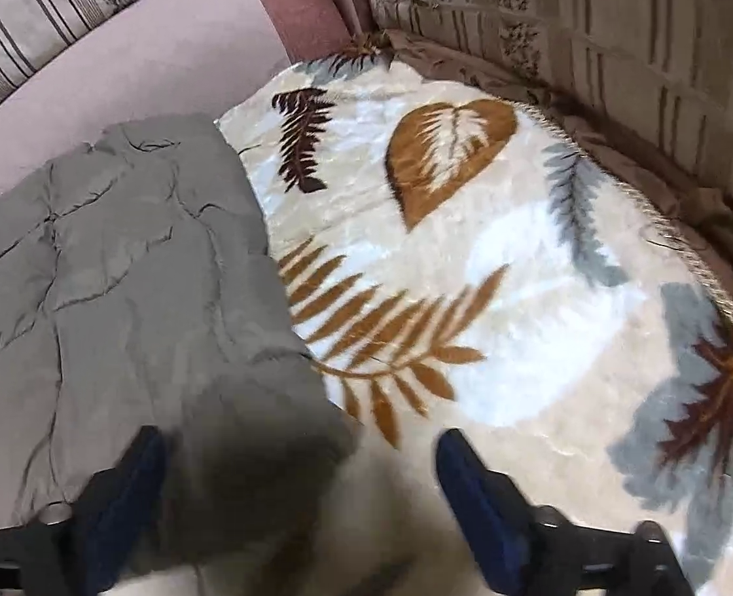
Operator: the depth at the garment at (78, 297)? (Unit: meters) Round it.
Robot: It's about 0.17 m away.
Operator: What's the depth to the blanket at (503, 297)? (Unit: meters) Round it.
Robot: About 0.21 m from the camera.
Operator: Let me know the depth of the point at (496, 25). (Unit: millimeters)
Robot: 311 mm from the camera.
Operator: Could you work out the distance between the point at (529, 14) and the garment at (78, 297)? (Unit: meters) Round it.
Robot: 0.40 m or so.
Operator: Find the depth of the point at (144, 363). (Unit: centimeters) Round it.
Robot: Its depth is about 13 cm.
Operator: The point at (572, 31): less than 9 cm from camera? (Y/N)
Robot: N
